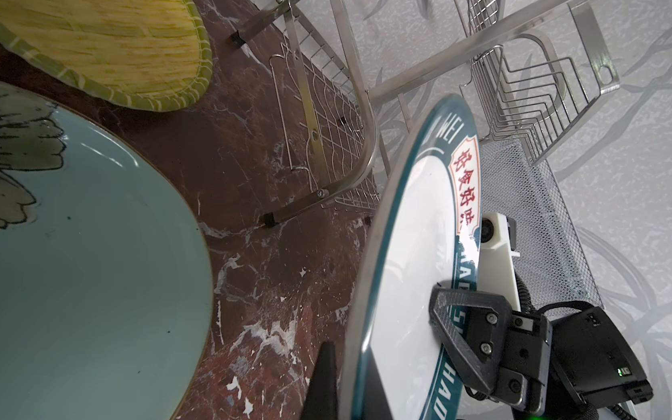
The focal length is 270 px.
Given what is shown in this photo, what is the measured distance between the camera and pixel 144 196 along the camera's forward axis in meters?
0.19

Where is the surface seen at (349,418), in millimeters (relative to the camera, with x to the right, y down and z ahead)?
(3, 46, 65)

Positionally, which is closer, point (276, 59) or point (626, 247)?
point (276, 59)

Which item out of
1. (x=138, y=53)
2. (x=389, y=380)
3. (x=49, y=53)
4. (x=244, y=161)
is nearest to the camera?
(x=389, y=380)

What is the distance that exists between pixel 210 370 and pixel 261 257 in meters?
0.10

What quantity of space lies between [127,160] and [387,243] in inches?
7.44

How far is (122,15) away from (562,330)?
444 millimetres

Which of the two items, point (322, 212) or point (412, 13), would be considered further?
point (412, 13)

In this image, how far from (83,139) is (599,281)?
835 mm

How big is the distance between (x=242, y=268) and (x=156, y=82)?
0.536 ft

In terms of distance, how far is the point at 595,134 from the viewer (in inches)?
22.11

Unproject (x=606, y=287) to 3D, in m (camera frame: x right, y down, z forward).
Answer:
(0.581, 0.155, 0.543)

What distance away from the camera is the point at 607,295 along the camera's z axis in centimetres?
54.2

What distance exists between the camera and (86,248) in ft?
0.55

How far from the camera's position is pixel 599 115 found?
0.56 metres

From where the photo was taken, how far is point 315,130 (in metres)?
0.30

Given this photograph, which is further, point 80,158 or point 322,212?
point 322,212

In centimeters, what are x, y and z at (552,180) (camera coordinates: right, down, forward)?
(50.4, -6.5, 59.3)

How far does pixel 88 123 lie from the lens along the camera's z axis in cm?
17.1

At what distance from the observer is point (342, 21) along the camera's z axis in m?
0.28

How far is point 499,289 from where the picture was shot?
23.1 cm

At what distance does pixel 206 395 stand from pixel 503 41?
349mm

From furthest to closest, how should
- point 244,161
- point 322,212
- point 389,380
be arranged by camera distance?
point 322,212 → point 244,161 → point 389,380
